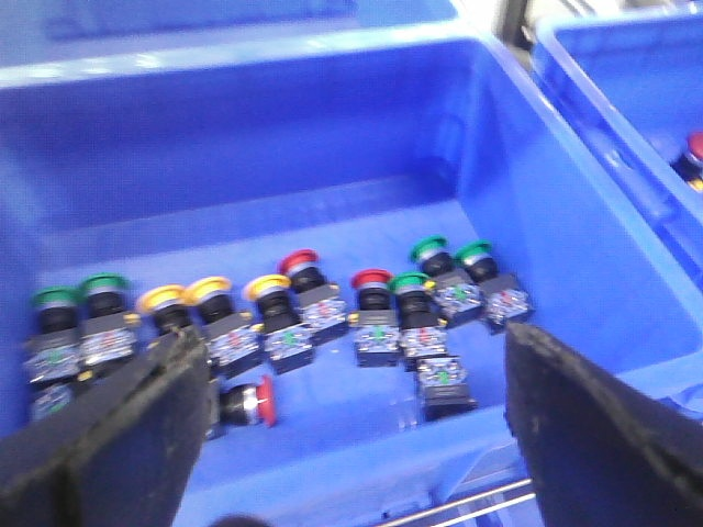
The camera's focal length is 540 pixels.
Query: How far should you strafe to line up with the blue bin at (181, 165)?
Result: 142 mm left
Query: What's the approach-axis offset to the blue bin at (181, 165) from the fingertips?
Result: Roughly 368 mm
